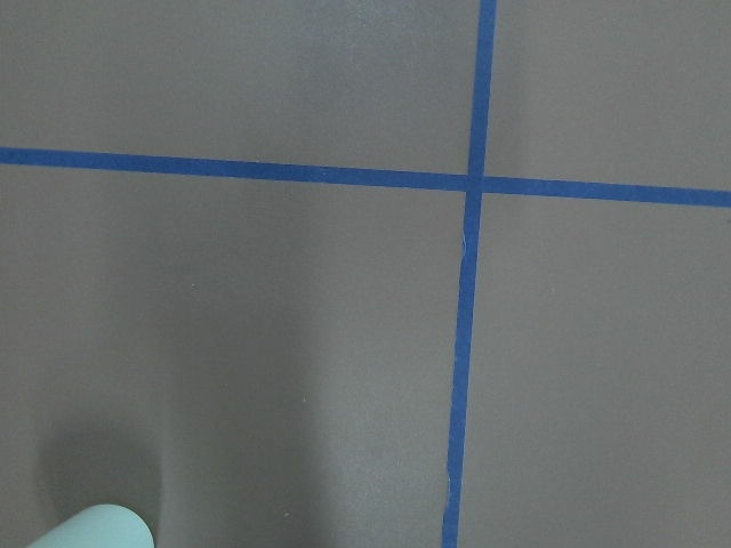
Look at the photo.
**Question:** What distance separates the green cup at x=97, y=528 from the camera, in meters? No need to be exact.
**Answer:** 0.29 m

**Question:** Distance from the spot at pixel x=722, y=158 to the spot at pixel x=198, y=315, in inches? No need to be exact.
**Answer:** 13 in

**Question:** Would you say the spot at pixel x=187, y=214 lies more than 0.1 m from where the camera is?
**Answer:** yes

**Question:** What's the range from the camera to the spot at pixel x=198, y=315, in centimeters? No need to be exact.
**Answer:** 33 cm

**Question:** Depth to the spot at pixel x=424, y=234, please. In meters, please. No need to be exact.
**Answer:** 0.33 m

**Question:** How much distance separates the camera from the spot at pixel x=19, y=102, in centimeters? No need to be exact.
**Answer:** 32 cm

